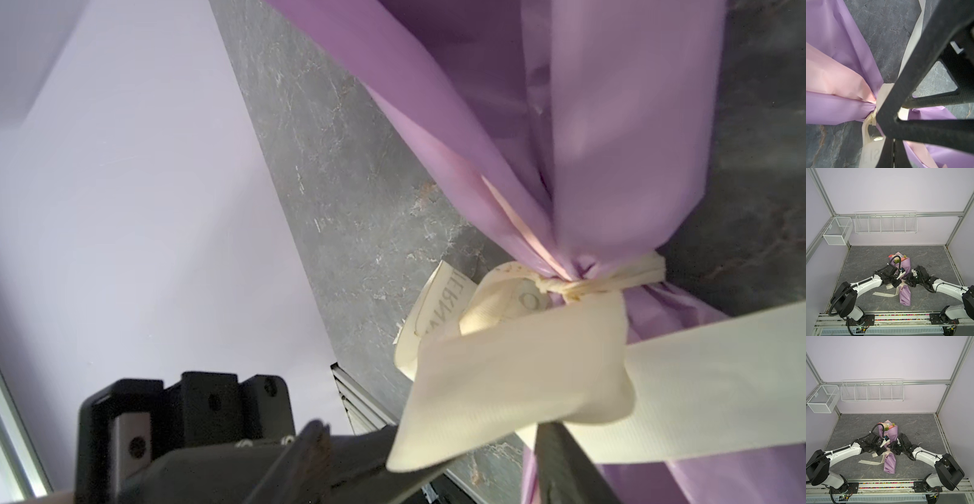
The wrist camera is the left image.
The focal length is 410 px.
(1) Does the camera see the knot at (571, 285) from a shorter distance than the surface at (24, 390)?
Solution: Yes
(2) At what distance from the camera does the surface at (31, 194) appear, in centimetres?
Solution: 56.9 cm
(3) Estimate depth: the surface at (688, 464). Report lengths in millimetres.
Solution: 96 mm
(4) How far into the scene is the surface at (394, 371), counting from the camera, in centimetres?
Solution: 45.2 cm
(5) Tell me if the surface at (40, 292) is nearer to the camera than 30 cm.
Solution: No
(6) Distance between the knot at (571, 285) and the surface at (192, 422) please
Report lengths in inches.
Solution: 5.2 in
